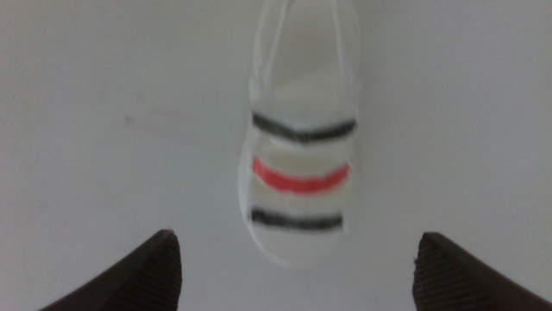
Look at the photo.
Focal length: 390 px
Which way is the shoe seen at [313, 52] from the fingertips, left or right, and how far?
Right by 12 millimeters.
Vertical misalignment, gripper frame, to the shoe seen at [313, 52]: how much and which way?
Up by 54 millimeters.
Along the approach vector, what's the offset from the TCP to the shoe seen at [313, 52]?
90 millimeters.
